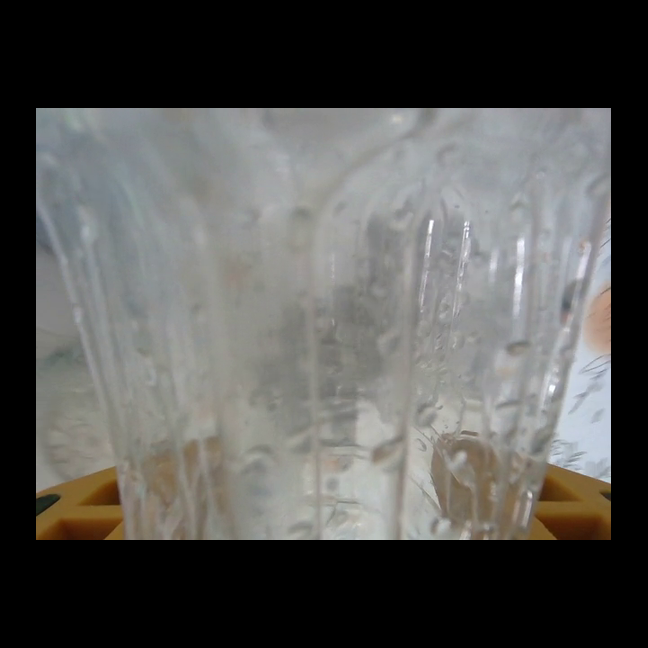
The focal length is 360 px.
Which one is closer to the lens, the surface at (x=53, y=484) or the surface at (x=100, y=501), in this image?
The surface at (x=100, y=501)
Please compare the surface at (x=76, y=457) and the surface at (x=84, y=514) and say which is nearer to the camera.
The surface at (x=84, y=514)
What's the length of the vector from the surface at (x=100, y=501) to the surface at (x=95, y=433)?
12.3 centimetres
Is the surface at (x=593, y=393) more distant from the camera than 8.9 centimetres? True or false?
True
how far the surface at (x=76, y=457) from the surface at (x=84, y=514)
14.3 centimetres
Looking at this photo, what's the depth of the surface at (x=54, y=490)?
6.7 centimetres
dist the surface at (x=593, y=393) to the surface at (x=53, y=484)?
25.4 centimetres
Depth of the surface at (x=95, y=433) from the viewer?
16.9 centimetres
